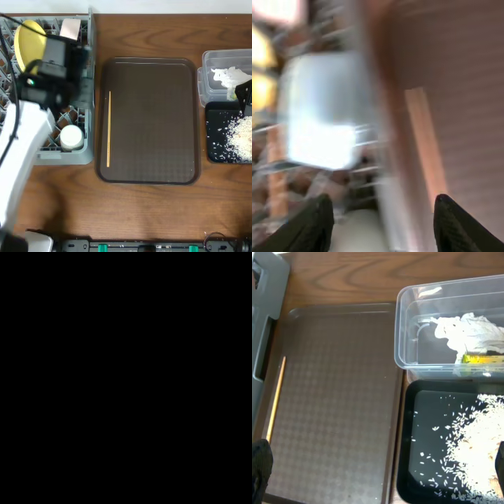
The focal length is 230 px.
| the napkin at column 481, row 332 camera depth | 37.2 centimetres. |
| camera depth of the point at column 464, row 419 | 36.7 centimetres. |
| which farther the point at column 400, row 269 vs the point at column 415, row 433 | The point at column 400, row 269. |
